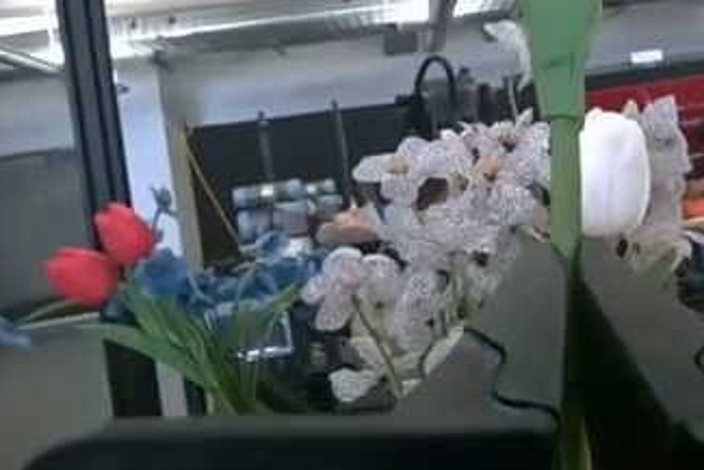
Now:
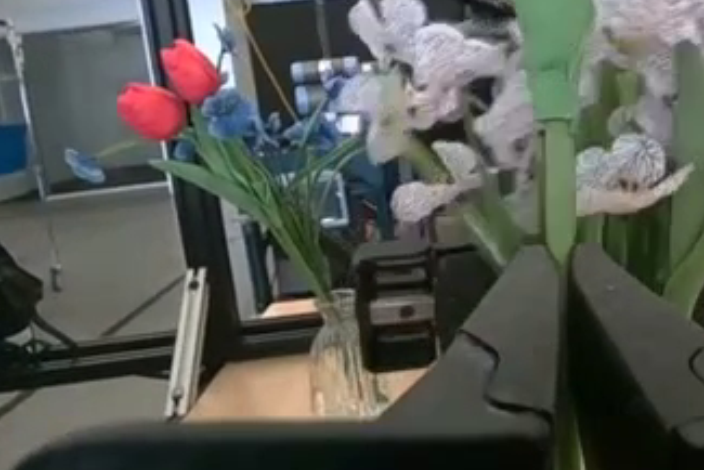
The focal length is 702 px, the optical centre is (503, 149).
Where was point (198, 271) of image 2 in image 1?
hidden
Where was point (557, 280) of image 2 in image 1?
on the gripper
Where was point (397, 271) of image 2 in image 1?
hidden
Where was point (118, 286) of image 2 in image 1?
[39, 434]
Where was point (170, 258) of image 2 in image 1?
[99, 398]
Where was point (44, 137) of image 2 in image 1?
out of view
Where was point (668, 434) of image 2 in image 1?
on the gripper
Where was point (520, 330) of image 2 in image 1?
on the gripper
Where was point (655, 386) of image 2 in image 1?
on the gripper
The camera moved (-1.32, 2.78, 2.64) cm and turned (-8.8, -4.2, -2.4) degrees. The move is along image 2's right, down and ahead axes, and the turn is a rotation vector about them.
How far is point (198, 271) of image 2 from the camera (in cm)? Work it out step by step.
Match in image 1: hidden, so can't triangulate
Depth by eye ≈ 72.1 cm
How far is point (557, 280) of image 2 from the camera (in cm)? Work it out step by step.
Match in image 1: it moves with the camera, so can't triangulate
Depth by eye ≈ 9.1 cm
